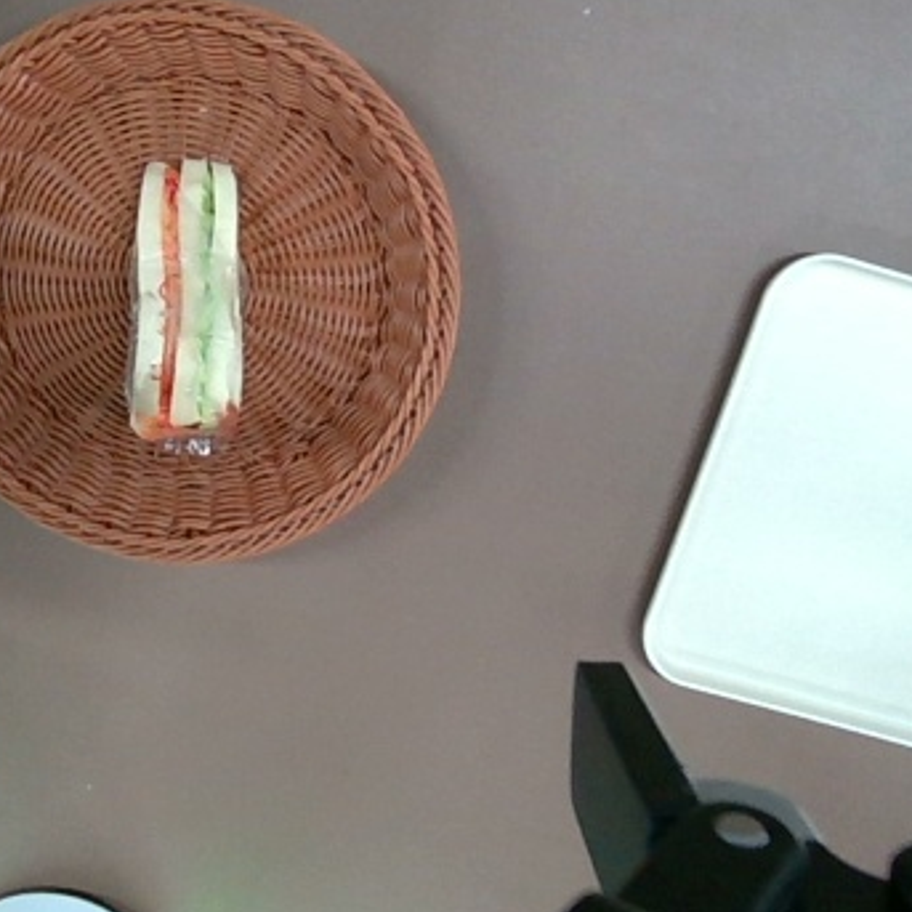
Operator: Seen in this image, does the gripper lie left or right of the sandwich? Answer in JSON.
Robot: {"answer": "right"}
Operator: If the gripper moves 70cm forward, will its fingertips overshoot the sandwich? Answer in JSON.
Robot: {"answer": true}
